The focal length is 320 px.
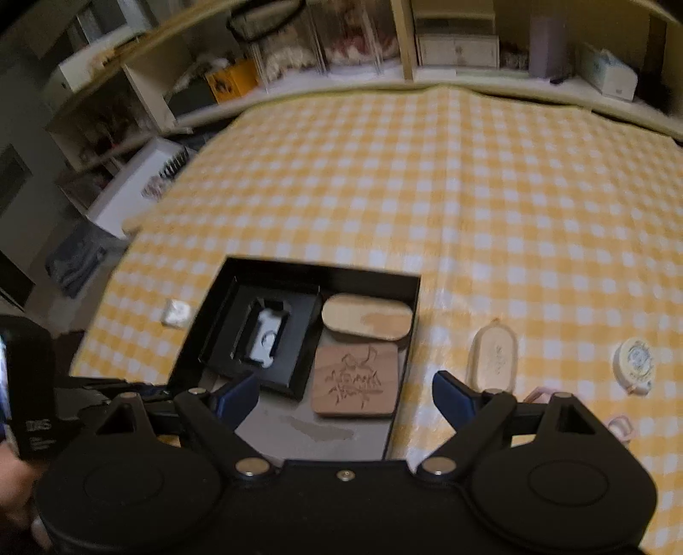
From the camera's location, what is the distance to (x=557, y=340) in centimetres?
26.8

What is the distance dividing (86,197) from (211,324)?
152.6 cm

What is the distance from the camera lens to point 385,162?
428 millimetres

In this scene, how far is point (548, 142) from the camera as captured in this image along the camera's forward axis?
0.386 meters

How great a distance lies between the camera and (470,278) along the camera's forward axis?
12.71 inches

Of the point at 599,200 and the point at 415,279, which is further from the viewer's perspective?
the point at 599,200

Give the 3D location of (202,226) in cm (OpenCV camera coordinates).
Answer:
(-22.2, -10.6, 44.0)

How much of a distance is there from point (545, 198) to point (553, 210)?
0.072ft

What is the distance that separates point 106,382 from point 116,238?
0.528 metres

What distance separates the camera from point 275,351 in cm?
29.5

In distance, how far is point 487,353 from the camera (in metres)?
0.249

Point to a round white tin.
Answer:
[636,363]

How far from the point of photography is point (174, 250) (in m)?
0.428

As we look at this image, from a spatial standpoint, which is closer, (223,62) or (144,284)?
(144,284)

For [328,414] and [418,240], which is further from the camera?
[418,240]

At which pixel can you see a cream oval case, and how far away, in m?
(493, 354), 0.247 m

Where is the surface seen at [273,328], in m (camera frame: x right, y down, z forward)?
(-0.077, 0.033, 0.318)

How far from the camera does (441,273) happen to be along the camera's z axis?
0.332 meters

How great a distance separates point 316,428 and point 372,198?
284 millimetres
